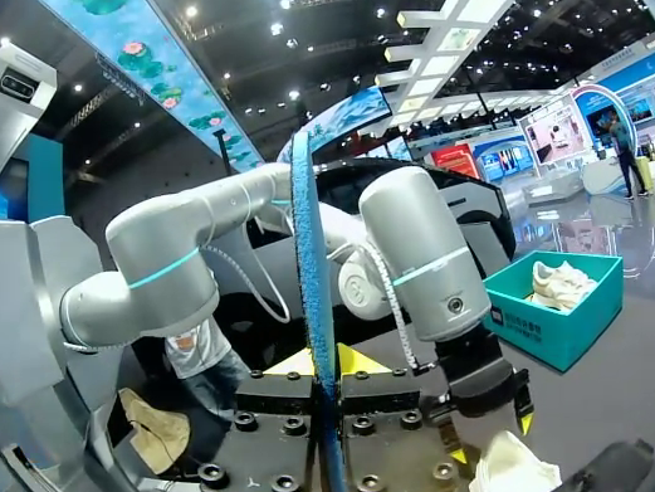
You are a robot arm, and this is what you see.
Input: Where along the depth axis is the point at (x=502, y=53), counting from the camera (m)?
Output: 4.96
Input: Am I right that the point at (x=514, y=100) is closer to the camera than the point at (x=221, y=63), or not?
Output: no
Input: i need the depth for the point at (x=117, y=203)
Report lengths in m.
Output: 5.22
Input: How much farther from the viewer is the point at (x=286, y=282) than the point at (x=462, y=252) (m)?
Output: 2.36
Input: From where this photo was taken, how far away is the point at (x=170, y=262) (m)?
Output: 0.30
